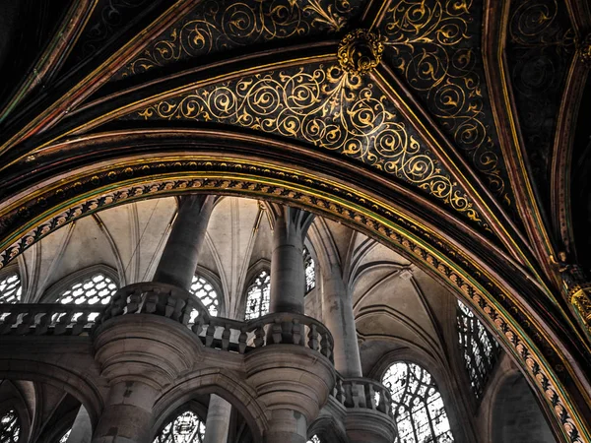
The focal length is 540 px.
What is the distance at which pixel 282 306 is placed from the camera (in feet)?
28.6

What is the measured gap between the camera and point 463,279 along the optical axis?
7.07m

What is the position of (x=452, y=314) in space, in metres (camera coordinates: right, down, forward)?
(4.09, 2.42, 14.01)

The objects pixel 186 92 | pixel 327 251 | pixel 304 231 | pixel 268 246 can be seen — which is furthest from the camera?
pixel 268 246

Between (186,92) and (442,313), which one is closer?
(186,92)

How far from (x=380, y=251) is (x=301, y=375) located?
708cm

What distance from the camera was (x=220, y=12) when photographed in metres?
6.82

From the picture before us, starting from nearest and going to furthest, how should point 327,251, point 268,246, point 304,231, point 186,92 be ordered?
point 186,92, point 304,231, point 327,251, point 268,246

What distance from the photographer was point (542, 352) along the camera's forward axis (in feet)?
20.6

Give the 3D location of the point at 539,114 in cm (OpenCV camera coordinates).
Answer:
(336, -147, 742)

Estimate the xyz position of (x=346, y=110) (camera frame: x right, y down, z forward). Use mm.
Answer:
(726, -1587, 7707)

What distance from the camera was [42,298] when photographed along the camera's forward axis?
14672 mm

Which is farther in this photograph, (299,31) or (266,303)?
(266,303)

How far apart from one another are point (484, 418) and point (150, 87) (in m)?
9.55

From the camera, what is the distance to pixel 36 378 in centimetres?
783

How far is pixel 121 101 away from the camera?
21.2ft

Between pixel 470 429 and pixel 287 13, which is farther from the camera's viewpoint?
pixel 470 429

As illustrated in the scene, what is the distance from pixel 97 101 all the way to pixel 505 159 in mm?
5373

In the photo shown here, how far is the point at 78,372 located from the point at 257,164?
3896 millimetres

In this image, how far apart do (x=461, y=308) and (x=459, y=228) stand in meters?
6.71

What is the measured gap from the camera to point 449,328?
13938mm

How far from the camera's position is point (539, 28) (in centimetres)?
711

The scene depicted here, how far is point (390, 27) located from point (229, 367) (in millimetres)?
5313
